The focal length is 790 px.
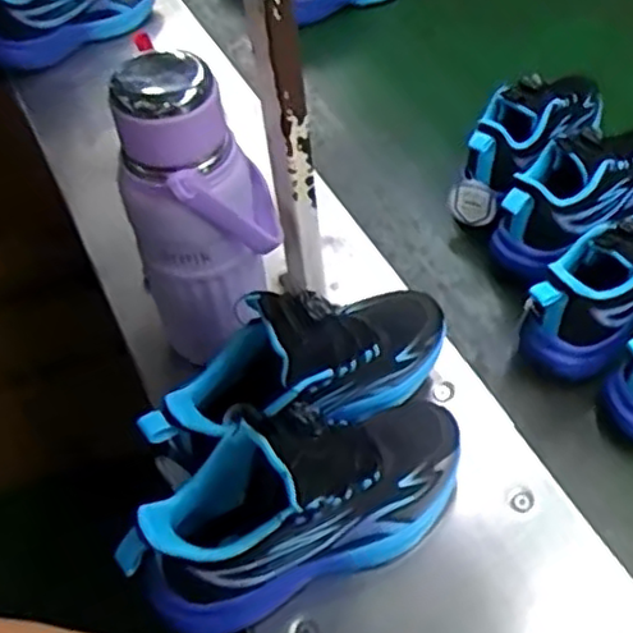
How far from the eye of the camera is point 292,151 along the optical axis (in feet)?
1.815

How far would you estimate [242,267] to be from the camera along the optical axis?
0.611 m

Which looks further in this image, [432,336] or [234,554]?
[432,336]

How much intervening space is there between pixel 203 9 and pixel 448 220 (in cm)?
53.4

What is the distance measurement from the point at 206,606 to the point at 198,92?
32.1 centimetres

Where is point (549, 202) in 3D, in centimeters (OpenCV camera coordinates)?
(20.5, -10.0, 67.6)

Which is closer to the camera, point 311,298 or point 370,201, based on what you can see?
point 311,298

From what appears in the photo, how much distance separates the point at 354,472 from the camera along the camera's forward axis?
0.519m

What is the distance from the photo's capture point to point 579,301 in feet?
2.029

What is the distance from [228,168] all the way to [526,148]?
12.83 inches

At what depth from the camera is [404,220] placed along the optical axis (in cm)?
84.6

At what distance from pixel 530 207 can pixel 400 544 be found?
1.006ft

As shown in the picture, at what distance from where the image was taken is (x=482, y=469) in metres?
1.058

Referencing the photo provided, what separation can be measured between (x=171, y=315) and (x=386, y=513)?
0.818 feet

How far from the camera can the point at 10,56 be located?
1001 millimetres

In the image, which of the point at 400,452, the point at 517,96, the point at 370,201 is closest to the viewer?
the point at 400,452

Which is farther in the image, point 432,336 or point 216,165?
point 432,336

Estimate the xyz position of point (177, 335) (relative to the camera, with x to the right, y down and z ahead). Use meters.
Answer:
(-0.116, 0.015, 0.690)

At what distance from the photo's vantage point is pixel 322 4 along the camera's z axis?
1047 millimetres

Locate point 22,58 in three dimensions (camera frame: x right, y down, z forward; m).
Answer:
(-0.358, -0.318, 0.996)

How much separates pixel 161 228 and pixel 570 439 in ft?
1.176

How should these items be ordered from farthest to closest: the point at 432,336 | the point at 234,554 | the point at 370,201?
the point at 370,201
the point at 432,336
the point at 234,554

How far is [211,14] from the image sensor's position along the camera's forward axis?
111.6cm
